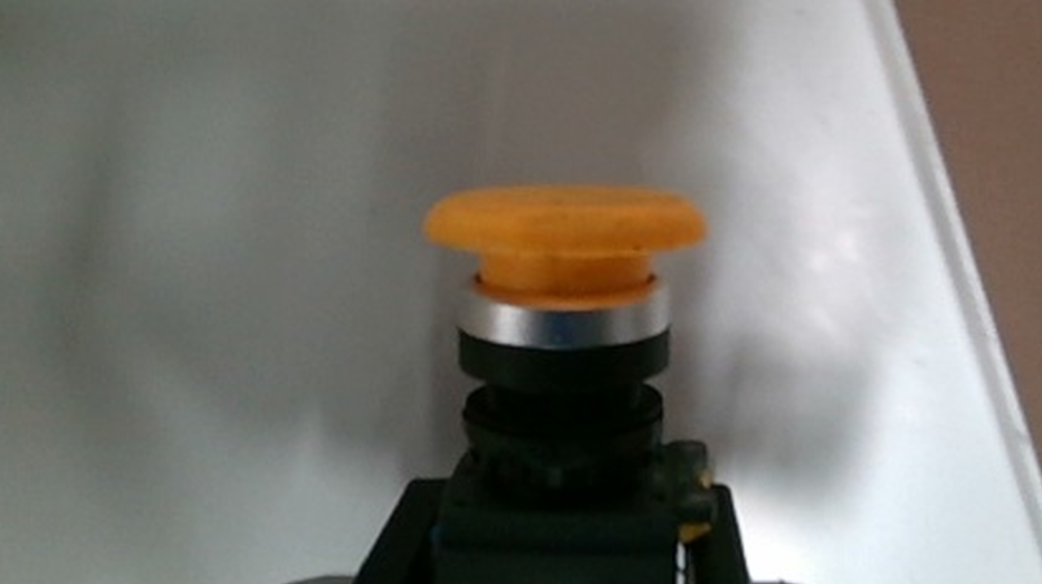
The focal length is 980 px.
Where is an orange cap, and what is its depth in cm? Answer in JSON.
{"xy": [562, 246], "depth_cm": 12.7}
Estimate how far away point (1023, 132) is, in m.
0.373
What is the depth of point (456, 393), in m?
0.168
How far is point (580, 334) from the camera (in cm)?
12.7
